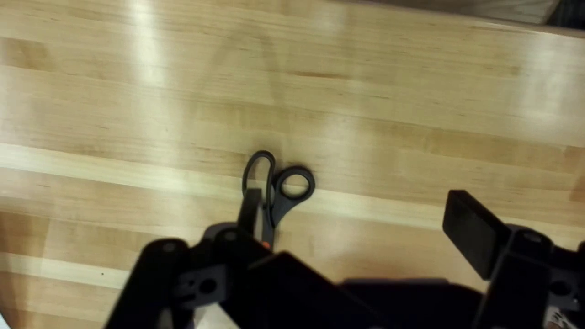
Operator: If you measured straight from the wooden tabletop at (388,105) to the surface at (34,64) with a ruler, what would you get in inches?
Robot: 13.3 inches.
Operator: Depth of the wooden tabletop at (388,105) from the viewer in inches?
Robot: 12.4 inches.
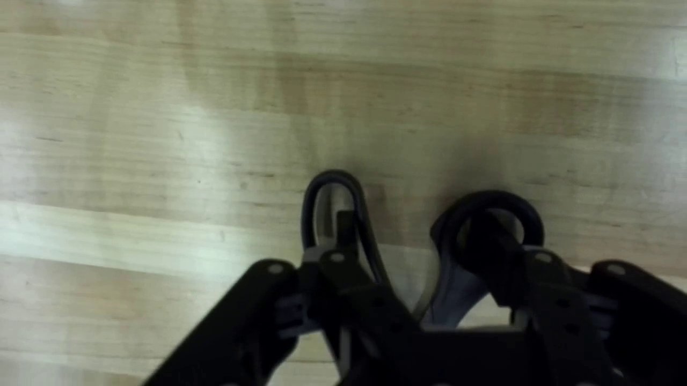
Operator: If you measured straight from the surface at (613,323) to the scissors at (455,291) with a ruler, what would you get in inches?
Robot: 2.6 inches.
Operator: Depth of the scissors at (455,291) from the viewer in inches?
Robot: 6.8 inches.
